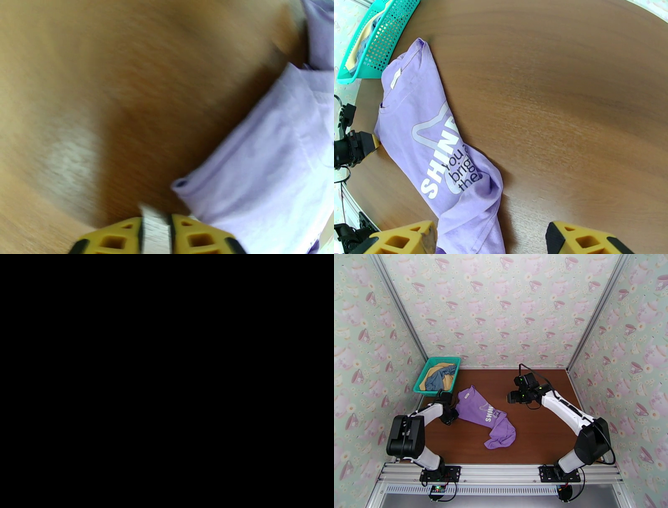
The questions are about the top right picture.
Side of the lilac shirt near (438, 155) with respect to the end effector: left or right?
Left.
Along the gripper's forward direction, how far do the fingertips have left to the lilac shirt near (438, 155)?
About 7 inches.
